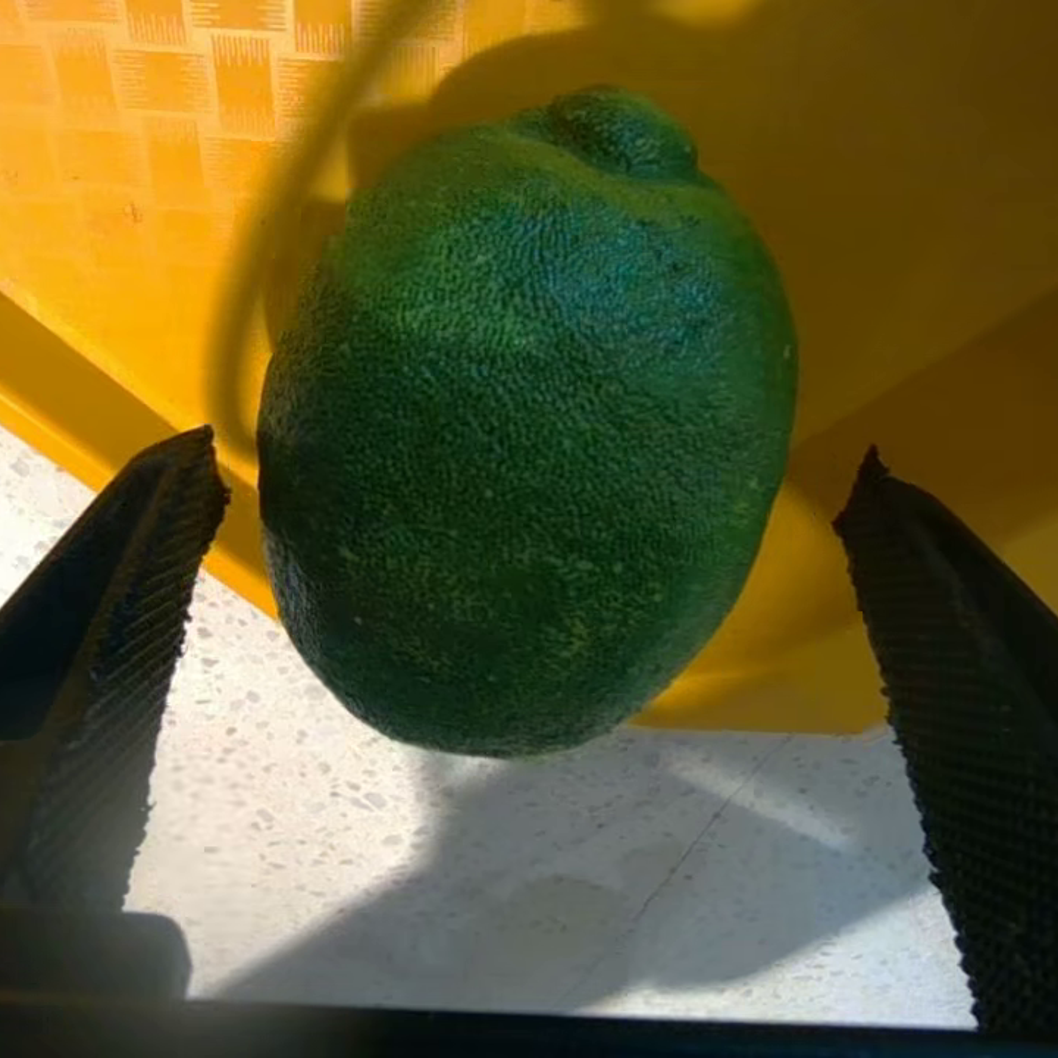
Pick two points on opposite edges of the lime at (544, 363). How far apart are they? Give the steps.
Actual span ≈ 7.5 cm
Opposite edges: (417, 745), (633, 97)
Span in the image = √((633 − 417)² + (745 − 97)²) = 683 px
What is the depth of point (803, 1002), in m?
0.280
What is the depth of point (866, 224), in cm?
13.3
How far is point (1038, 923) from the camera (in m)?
0.080
